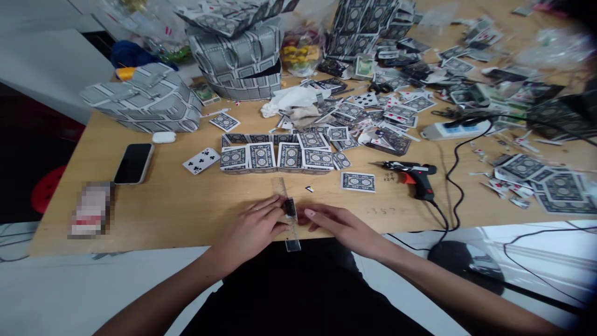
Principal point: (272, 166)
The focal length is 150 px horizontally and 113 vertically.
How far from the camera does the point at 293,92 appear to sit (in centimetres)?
41.5

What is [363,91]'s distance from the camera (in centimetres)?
45.9

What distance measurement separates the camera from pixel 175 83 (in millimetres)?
355

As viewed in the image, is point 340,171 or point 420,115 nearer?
point 340,171

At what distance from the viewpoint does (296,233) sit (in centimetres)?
31.5

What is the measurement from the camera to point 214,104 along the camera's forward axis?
0.461m

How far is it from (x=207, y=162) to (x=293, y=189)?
238mm

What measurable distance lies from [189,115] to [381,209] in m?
0.558

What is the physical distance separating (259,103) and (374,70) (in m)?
0.416

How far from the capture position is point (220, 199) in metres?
0.343

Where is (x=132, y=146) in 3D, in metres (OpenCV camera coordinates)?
(-0.535, -0.104, 0.558)

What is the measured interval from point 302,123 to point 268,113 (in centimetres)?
10.5

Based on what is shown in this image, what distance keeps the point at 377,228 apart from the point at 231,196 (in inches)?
13.35

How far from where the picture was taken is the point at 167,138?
41.3cm

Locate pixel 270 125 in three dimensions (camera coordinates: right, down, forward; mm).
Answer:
(-7, -167, 440)

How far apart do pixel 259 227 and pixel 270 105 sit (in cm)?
39.2

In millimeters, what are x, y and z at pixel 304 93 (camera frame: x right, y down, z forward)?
(90, -276, 410)

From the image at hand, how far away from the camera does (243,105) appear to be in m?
0.458

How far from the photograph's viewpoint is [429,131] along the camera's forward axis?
0.382m
